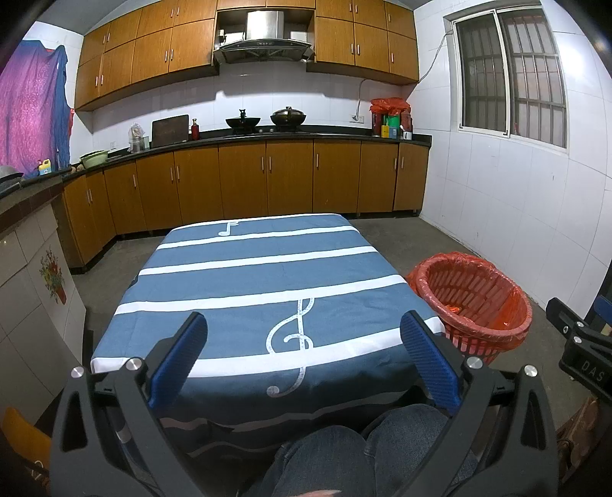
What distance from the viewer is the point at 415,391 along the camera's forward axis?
32.0 centimetres

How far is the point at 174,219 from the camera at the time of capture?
5.801 ft

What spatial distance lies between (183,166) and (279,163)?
0.772m

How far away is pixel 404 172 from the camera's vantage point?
1.993m

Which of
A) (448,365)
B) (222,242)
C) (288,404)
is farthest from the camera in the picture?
(222,242)

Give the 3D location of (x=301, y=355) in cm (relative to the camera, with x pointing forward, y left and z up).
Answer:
(27.6, 0.5, -13.2)

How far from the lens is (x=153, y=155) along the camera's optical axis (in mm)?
1492

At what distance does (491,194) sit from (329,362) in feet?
5.895

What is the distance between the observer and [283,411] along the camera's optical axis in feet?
0.810

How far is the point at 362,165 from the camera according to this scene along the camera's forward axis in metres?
1.895

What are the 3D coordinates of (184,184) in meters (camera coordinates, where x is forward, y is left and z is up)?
(1.664, 0.968, 0.535)

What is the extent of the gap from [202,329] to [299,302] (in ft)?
0.893

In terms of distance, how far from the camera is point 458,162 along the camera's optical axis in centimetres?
159.6

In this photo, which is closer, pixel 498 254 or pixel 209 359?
pixel 209 359

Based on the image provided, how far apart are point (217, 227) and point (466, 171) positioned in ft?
6.226

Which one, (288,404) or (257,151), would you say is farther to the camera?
(257,151)

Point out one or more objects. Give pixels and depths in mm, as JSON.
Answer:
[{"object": "basket", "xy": [474, 302], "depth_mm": 481}, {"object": "table", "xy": [249, 268], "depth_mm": 464}, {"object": "dark counter", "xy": [268, 134], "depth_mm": 1677}]

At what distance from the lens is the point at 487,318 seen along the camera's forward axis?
17.30 inches
